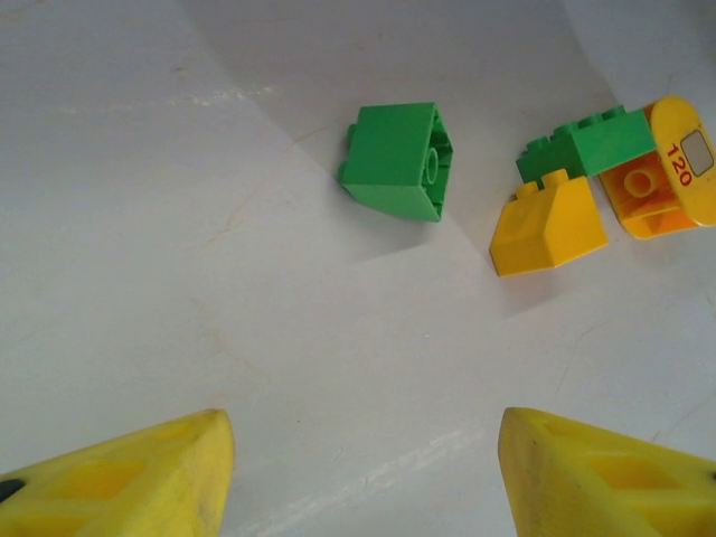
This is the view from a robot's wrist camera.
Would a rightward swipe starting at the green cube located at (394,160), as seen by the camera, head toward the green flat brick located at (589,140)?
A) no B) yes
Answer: B
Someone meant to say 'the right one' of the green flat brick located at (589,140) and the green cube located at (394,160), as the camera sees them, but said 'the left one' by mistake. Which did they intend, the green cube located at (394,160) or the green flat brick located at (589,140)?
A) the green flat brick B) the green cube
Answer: A
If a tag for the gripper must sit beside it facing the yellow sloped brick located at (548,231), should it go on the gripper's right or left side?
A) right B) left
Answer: A
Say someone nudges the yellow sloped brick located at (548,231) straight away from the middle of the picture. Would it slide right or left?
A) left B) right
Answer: B
